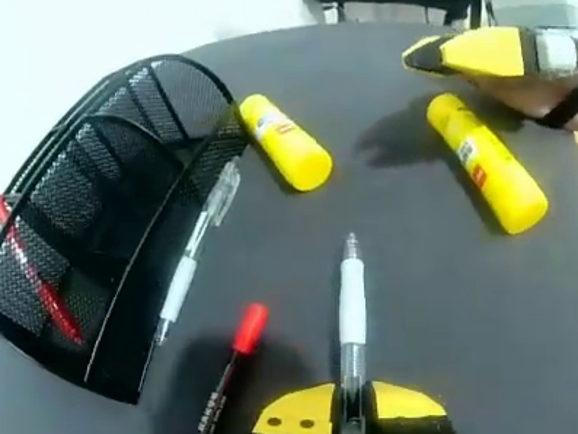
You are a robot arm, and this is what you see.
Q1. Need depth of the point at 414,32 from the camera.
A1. 36.2 centimetres

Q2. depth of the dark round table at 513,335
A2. 10.9 centimetres

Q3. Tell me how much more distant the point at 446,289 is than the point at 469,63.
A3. 2.1 centimetres

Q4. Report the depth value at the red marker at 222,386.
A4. 12.8 centimetres

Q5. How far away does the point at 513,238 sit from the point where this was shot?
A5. 14.0 centimetres

